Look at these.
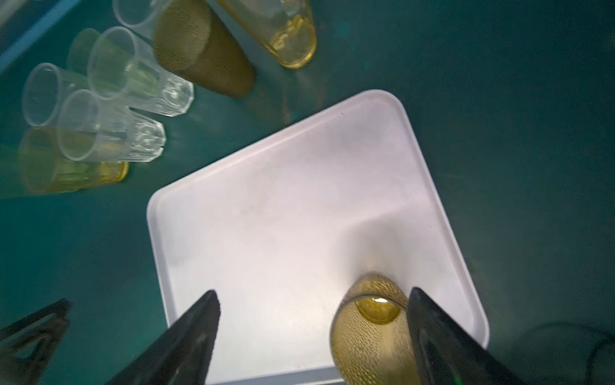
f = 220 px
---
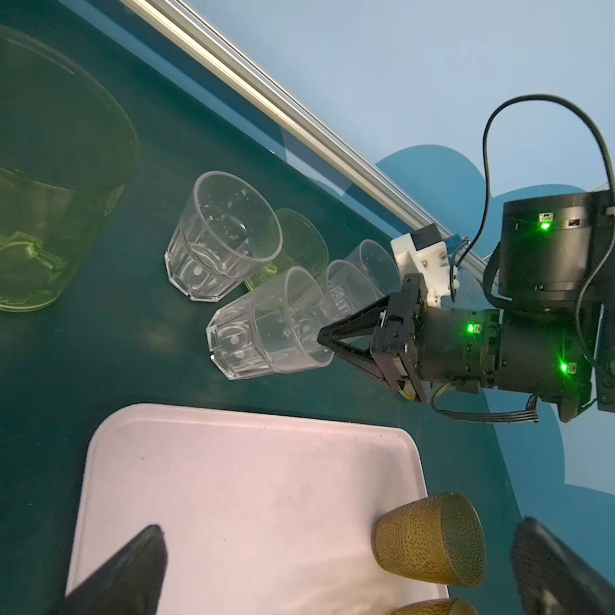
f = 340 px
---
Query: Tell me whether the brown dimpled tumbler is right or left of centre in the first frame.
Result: left
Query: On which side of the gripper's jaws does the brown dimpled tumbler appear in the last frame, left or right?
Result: right
